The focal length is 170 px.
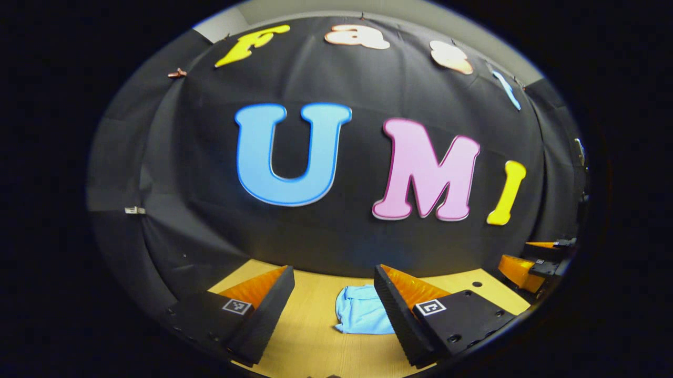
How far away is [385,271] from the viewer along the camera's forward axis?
12.7 cm

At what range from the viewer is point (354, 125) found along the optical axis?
1.350 feet

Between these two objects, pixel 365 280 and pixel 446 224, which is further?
pixel 365 280

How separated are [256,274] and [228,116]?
633 millimetres

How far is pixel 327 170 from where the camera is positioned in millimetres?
423

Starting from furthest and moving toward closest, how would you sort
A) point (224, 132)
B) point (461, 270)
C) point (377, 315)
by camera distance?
point (461, 270)
point (224, 132)
point (377, 315)

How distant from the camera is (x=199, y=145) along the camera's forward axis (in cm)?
42.2

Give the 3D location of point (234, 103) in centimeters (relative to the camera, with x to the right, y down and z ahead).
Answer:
(-34.5, -33.2, 39.9)

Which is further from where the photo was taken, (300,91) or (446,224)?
(446,224)

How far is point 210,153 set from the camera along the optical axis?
0.424m

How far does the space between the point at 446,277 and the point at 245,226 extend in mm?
838

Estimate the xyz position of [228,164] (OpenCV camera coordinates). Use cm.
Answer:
(-33.4, -9.6, 42.8)

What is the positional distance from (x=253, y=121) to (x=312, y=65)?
0.275 m

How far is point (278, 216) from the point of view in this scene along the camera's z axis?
467 mm

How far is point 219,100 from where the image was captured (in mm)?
396

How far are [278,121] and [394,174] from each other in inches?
13.99

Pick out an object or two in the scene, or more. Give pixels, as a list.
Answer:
- wooden desk (316,341)

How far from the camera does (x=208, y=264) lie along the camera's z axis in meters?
0.477
